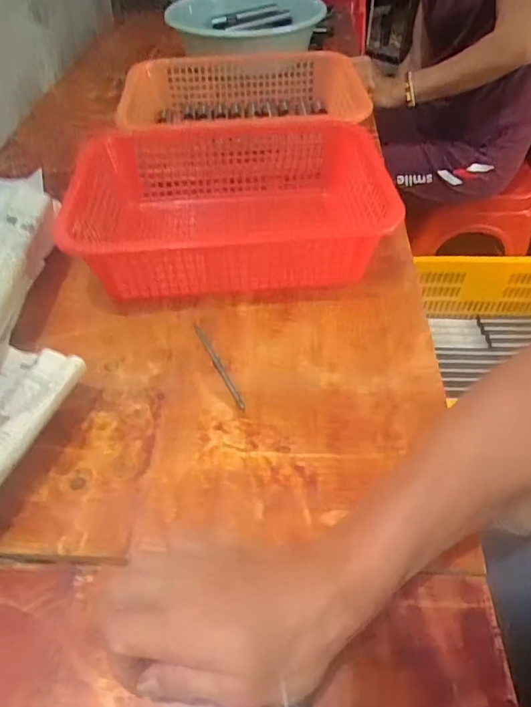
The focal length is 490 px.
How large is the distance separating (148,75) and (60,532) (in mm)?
616

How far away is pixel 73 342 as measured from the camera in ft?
1.604

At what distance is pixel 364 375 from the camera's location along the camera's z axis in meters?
0.465

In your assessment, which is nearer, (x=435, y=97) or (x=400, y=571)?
(x=400, y=571)

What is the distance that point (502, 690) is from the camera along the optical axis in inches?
11.47

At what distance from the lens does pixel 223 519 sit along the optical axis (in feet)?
1.206

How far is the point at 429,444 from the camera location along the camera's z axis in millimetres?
314

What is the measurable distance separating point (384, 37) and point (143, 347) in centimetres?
139.4

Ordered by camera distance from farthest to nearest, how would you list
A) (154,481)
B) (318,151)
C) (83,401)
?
(318,151), (83,401), (154,481)

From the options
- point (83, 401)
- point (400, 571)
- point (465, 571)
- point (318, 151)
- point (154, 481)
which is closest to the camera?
point (400, 571)

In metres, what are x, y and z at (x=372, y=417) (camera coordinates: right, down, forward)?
(0.094, 0.056, 0.434)

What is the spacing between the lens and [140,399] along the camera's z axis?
44.3 cm

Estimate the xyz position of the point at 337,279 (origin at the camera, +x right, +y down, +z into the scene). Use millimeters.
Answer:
(76, -78, 522)

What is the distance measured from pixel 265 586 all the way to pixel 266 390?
0.642ft

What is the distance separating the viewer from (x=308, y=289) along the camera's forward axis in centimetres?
53.4

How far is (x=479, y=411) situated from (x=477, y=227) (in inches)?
33.99

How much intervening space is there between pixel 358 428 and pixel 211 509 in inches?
5.63

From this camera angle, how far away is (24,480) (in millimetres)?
391

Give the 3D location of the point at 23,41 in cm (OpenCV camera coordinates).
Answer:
(-38.6, -49.7, 78.9)

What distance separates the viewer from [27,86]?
0.839 m

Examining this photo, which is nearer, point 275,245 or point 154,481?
point 154,481

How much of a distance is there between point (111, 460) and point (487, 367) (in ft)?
2.897
